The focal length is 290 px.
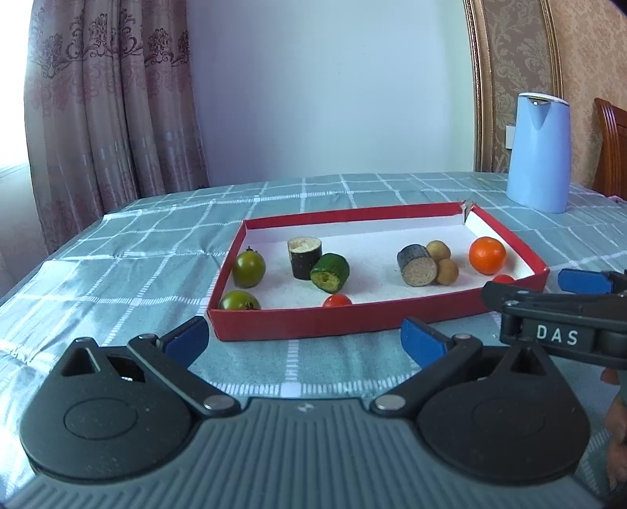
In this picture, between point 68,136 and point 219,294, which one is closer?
point 219,294

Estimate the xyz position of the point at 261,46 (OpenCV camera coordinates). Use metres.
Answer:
(-0.190, -0.873, 1.037)

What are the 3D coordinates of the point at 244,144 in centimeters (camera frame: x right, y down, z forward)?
(-28.3, -47.8, 126.8)

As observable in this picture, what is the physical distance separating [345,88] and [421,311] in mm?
1090

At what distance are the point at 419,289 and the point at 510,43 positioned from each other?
1.12m

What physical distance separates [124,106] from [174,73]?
15.04 inches

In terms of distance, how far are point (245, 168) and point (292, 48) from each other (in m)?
0.60

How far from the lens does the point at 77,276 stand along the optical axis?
0.34 meters

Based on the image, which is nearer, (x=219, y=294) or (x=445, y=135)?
(x=219, y=294)

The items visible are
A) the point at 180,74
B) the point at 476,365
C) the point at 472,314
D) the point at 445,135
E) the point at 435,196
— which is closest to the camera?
the point at 476,365

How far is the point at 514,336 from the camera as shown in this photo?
0.12 meters

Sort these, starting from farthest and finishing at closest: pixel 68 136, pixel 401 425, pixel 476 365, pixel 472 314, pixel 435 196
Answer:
pixel 68 136
pixel 435 196
pixel 472 314
pixel 476 365
pixel 401 425

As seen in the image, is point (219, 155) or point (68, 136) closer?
point (68, 136)

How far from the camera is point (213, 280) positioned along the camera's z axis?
12.42 inches

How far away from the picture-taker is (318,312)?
0.687ft

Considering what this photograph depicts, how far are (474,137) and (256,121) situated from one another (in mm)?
911

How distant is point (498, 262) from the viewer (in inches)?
10.36

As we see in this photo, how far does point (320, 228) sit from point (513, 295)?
0.27 metres

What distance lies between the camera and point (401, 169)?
1139mm

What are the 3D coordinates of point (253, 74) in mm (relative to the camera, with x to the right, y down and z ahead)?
(-230, -763, 1103)

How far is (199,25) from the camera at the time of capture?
1024 millimetres

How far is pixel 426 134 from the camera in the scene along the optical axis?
1042 millimetres

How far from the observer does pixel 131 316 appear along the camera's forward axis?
0.26m
